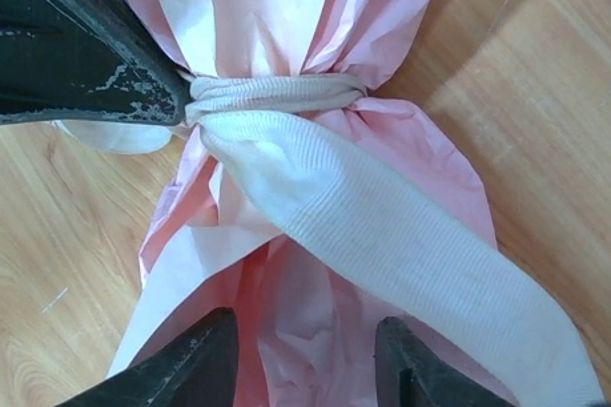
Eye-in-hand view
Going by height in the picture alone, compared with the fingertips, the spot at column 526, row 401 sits lower.
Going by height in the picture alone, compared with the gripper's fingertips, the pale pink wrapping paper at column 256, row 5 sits higher.
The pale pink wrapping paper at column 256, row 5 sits 7.9cm from the gripper's fingertips.
